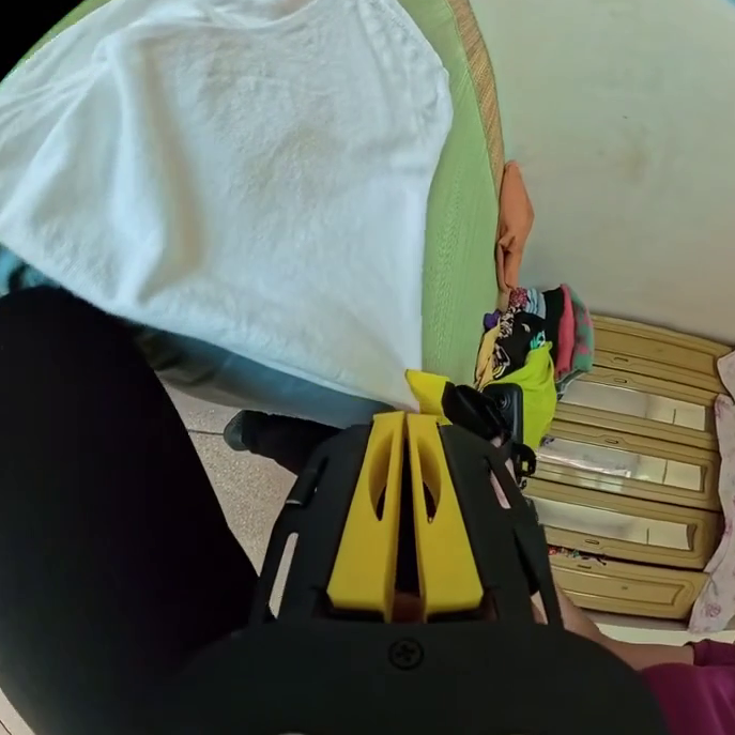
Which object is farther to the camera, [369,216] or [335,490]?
[369,216]

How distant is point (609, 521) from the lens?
3.832 ft

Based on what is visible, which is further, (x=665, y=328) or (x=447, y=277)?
(x=665, y=328)

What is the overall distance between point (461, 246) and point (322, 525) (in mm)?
555

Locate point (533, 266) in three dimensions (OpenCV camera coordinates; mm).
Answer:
(847, -566, 1417)

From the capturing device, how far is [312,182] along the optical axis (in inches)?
6.61

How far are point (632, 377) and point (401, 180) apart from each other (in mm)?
1846

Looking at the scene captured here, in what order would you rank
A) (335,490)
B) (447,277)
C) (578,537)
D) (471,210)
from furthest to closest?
(578,537) > (471,210) > (447,277) > (335,490)

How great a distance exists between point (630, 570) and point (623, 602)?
0.222 metres

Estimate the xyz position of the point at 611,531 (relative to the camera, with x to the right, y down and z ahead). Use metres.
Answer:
(1.358, 0.857, 1.143)

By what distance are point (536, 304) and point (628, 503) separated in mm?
1232

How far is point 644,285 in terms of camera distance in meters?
1.139

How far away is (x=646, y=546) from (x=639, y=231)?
162.2cm

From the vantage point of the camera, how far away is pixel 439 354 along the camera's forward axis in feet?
1.453

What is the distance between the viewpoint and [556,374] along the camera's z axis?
1.280m

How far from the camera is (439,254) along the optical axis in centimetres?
41.6

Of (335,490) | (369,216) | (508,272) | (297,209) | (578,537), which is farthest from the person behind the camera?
(578,537)

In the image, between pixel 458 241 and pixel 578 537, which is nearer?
pixel 458 241

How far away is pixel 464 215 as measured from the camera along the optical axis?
52.9 cm

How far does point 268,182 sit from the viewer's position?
141mm

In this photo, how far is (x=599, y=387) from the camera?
1427mm

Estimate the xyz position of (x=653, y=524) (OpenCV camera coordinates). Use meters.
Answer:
(1.598, 0.803, 1.023)

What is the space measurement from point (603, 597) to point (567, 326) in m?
1.543
